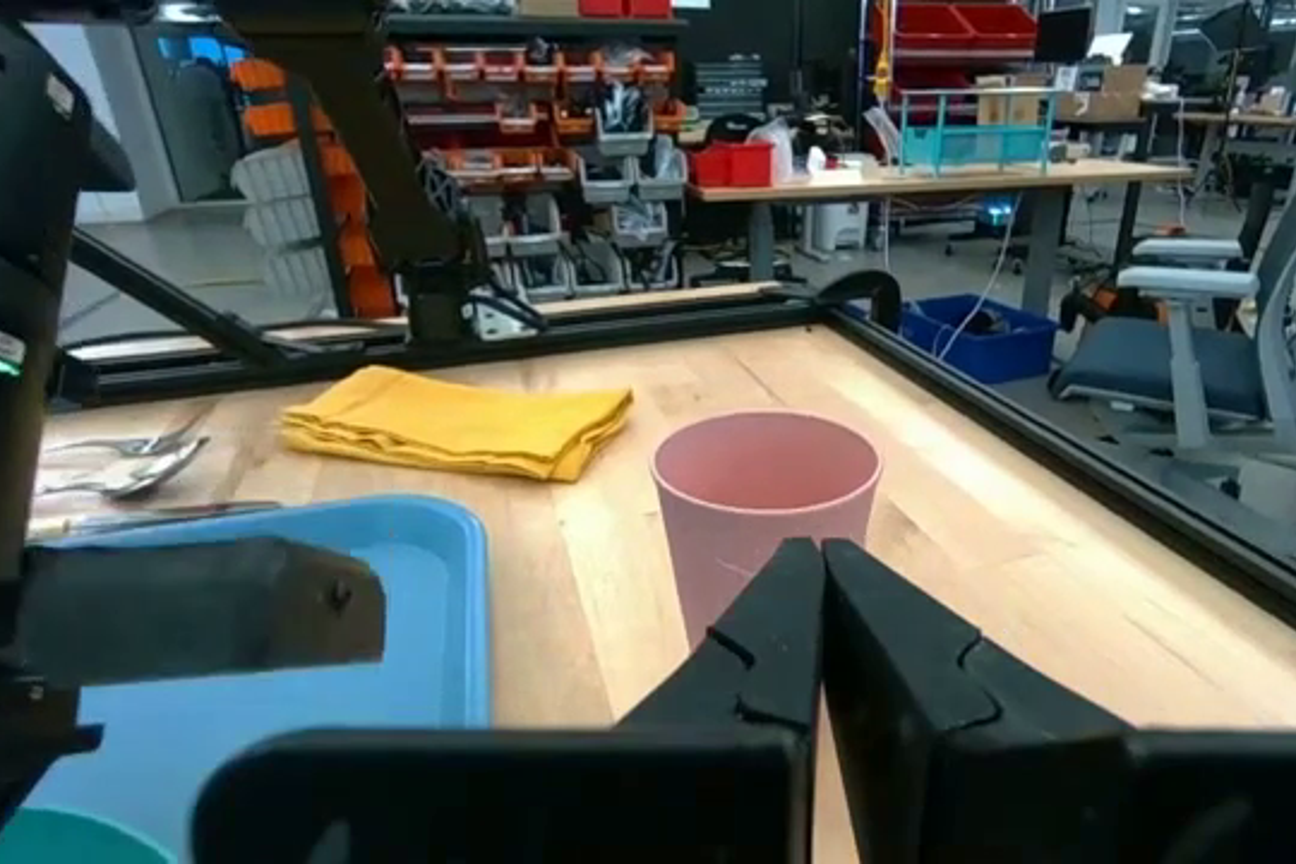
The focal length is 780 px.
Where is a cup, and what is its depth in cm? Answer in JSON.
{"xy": [764, 471], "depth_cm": 30.8}
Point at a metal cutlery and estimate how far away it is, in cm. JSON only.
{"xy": [128, 483], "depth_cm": 48.1}
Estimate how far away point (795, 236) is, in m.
4.27
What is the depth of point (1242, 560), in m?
0.38
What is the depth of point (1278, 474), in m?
2.10
